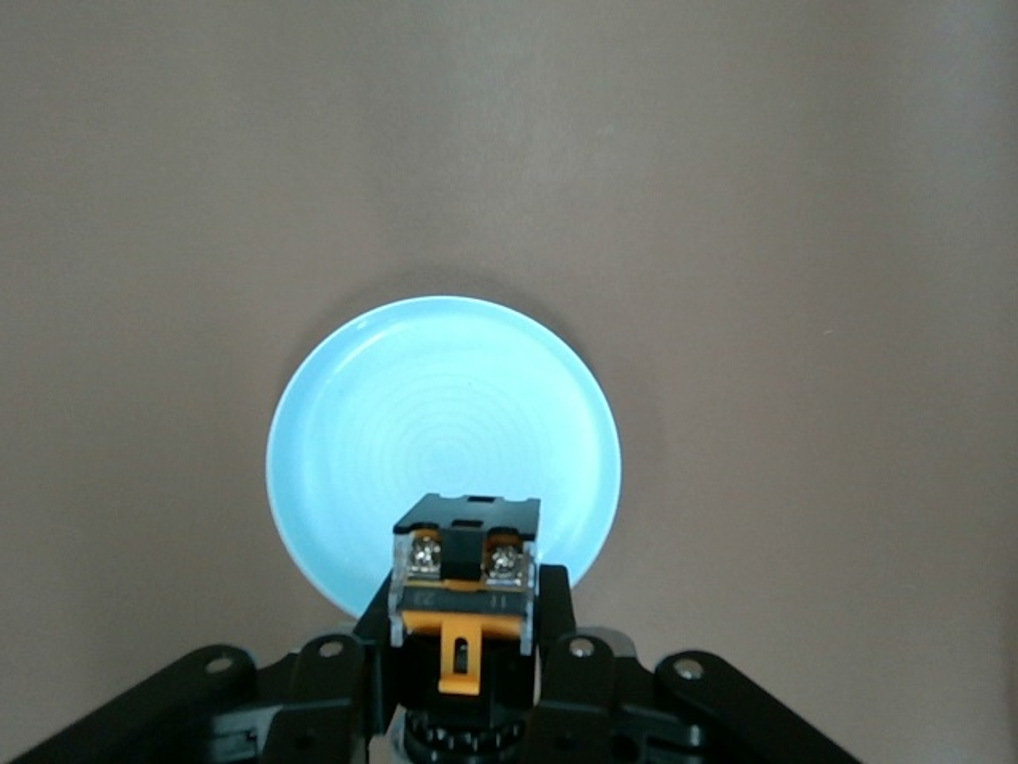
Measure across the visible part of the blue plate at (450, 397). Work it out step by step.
Real size ≈ 18.5 cm
Opposite edges: (267, 474), (613, 422)
Size in the image = √((613 − 267)² + (474 − 422)²) = 350 px
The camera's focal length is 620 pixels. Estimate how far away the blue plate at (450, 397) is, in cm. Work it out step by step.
Depth = focal length × real size / size in the image = 620 × 18.5 / 350 = 32.8 cm
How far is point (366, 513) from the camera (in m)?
0.34
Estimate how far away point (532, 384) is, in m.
0.33
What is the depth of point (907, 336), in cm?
34.8
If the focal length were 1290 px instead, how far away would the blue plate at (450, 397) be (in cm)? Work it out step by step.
Depth = focal length × real size / size in the image = 1290 × 18.5 / 350 = 68.2 cm
